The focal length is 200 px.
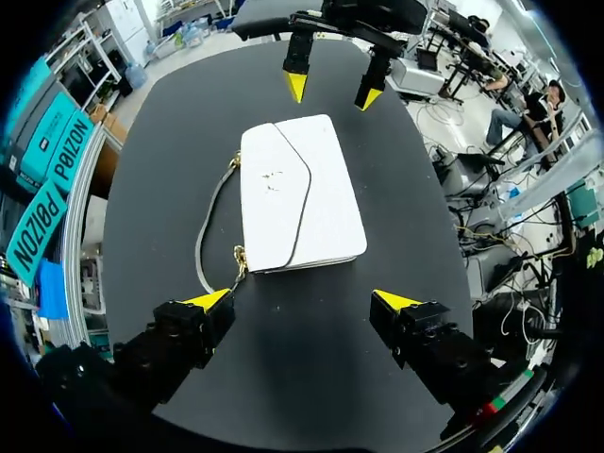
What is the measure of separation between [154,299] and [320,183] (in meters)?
0.319

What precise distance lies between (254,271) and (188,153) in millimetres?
269

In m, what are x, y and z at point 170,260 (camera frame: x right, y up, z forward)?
(-0.209, -0.058, 0.266)

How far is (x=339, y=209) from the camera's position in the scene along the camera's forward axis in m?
0.225

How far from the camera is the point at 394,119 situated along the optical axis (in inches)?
13.12

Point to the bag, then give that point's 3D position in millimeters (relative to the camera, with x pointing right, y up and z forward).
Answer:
[297, 193], at (-5, 36, 231)

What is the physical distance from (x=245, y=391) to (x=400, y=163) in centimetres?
44.3

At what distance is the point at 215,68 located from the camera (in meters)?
0.409

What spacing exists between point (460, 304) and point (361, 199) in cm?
25.0

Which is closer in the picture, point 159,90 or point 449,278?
point 449,278

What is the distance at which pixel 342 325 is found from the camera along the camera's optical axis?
0.239 metres

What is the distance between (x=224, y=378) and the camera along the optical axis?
0.216m

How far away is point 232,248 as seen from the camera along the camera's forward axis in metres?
0.270

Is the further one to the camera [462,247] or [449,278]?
[462,247]

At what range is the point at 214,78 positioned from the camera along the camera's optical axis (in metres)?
0.390

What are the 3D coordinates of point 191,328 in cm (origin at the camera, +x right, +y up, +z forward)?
(-4.4, -4.1, 6.3)

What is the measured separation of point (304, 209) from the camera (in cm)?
22.7
